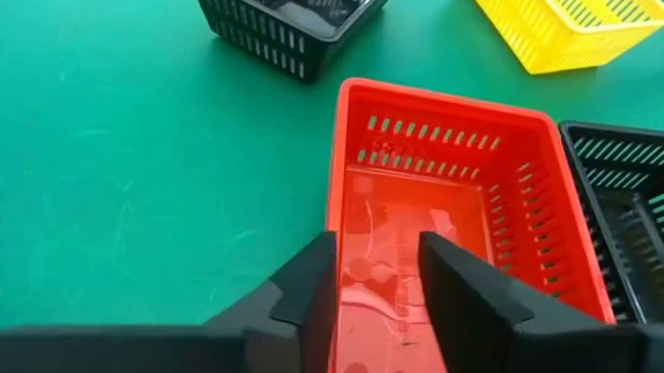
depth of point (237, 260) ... 193 millimetres
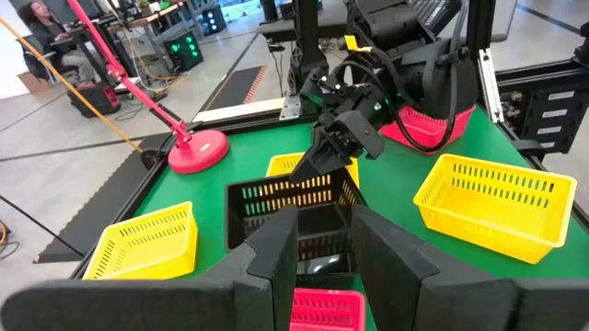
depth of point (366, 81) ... 359 millimetres
